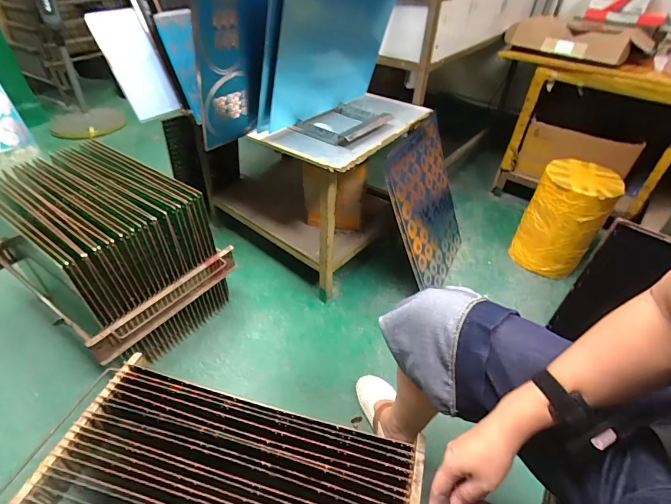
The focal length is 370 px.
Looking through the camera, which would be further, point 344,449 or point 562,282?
point 562,282

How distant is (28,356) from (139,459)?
62.2 cm

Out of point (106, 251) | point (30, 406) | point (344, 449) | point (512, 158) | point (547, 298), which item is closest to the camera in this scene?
point (344, 449)

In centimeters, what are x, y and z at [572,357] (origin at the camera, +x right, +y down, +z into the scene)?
(25.7, 11.5, 40.3)

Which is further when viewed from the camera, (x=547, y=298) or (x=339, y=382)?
(x=547, y=298)

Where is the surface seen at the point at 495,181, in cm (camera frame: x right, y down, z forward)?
(73.2, -32.2, 170.1)

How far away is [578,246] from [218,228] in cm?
123.7

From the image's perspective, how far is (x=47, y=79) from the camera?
78.07 inches

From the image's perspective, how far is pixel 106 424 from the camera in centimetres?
63.6

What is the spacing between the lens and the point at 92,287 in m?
0.757

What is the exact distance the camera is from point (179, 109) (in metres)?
0.954

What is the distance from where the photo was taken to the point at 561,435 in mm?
445

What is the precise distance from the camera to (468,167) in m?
1.771

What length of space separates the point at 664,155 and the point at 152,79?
160.2cm

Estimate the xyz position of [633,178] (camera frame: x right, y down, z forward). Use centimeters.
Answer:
(111.7, -27.5, 139.4)

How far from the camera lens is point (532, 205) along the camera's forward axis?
123.7 centimetres

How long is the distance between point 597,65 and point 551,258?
75.0cm

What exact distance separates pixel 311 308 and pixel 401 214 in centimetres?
39.8

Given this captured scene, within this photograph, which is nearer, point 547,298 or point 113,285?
point 113,285

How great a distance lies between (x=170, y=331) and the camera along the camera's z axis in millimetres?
1029

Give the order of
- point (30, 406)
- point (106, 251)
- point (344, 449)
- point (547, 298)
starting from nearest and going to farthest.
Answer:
point (344, 449), point (106, 251), point (30, 406), point (547, 298)

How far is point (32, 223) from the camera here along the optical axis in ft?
2.527

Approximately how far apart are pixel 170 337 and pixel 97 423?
39.1 cm
